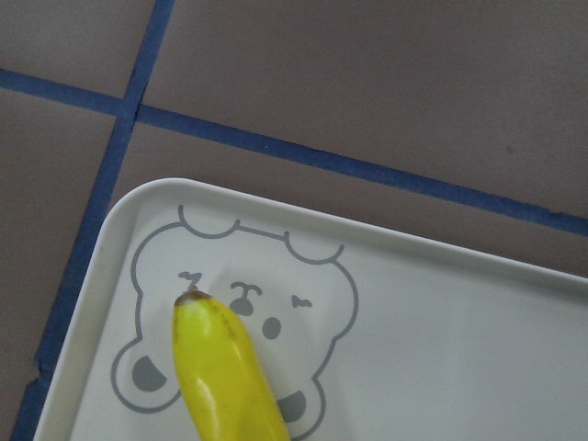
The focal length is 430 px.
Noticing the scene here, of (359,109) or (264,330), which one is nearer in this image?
(264,330)

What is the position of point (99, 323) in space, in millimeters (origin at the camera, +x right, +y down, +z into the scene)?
(-92, 48, 201)

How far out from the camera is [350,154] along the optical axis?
0.228 meters

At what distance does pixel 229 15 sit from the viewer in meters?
0.235

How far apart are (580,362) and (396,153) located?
0.473ft

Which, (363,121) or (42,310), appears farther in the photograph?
(363,121)

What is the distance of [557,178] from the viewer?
0.777 feet

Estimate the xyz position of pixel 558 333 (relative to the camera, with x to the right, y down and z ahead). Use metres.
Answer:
(0.137, 0.057, 0.222)

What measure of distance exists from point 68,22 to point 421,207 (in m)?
0.212

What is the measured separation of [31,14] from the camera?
0.741 feet

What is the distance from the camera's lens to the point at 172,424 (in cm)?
19.9

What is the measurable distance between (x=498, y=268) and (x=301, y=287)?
0.331 ft

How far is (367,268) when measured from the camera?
21.8cm

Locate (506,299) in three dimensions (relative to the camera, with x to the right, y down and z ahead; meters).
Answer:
(0.110, 0.040, 0.222)

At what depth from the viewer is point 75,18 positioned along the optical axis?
8.96 inches

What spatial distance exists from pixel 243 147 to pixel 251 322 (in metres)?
0.090

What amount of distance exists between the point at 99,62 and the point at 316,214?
0.459ft

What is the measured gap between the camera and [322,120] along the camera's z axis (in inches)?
9.06

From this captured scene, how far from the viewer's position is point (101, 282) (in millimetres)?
201

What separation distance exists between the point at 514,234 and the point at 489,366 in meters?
0.070

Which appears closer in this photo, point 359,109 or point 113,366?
point 113,366
